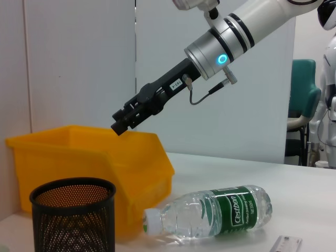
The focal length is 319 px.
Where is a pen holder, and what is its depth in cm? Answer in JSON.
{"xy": [74, 220], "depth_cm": 28.6}
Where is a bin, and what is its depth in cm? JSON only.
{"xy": [105, 162], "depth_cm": 39.9}
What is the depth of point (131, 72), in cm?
83.2
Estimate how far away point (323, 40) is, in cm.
223.2
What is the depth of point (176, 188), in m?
0.608
